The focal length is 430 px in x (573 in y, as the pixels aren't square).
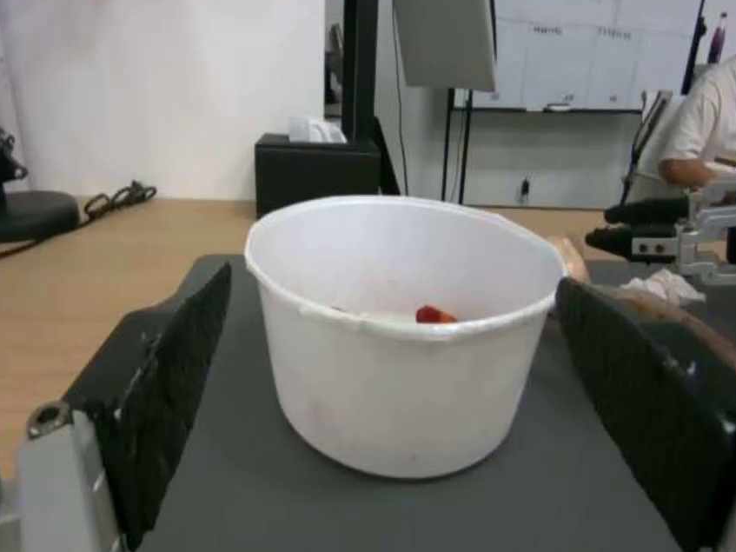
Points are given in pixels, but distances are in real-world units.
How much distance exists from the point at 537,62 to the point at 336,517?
9.819 ft

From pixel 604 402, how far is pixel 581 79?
10.516 feet

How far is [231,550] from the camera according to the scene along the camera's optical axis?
0.754 feet

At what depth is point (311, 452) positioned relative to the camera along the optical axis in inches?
11.49

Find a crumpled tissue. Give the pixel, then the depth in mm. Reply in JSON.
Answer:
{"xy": [663, 285], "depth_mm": 467}

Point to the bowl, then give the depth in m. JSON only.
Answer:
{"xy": [402, 344], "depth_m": 0.229}

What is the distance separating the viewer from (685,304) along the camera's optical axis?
0.498 metres

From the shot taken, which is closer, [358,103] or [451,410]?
[451,410]

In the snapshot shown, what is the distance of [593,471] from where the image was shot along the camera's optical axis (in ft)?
0.940

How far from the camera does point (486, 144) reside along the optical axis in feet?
9.935

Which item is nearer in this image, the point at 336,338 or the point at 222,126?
the point at 336,338

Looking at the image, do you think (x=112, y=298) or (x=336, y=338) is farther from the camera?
(x=112, y=298)

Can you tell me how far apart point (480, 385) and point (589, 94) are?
3.115 metres

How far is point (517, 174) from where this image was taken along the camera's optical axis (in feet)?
10.192

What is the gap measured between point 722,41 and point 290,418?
12.481 ft

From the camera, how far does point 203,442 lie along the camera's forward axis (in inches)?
11.44

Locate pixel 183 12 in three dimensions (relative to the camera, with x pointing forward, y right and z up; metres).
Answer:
(0.728, -0.320, 0.343)

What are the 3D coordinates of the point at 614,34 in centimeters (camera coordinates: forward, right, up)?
(280.2, 160.8, 118.2)

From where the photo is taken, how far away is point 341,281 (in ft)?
1.357
